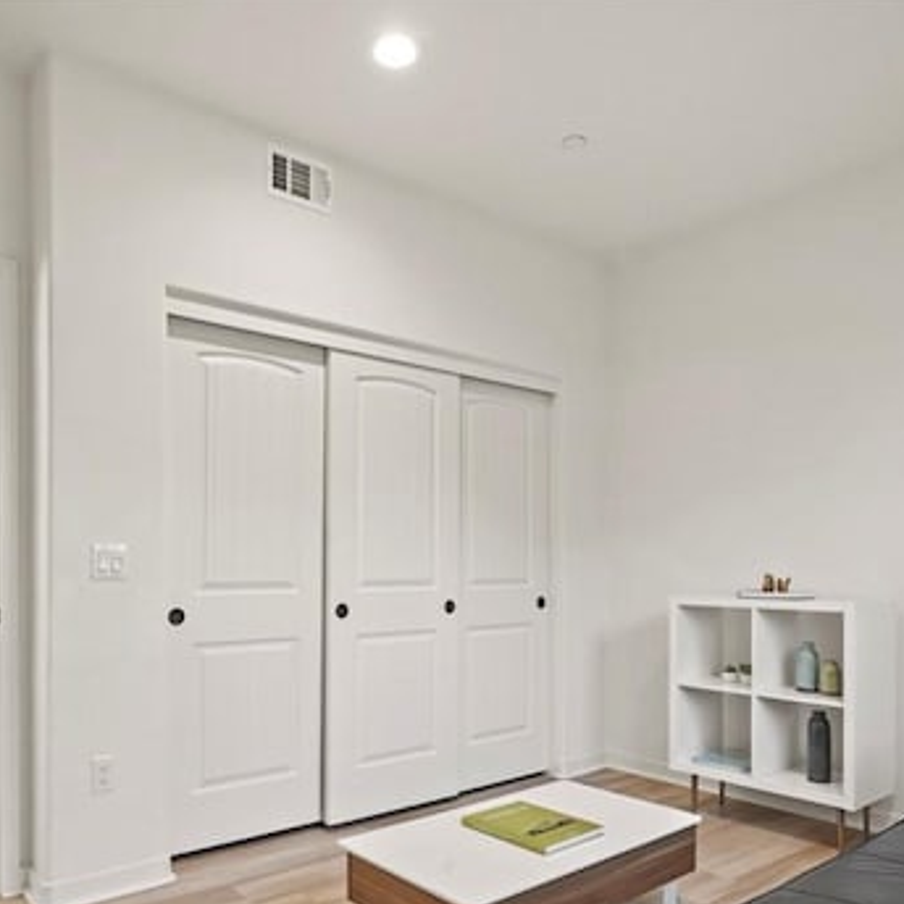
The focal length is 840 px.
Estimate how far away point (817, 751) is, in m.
3.336
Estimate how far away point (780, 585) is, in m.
3.635
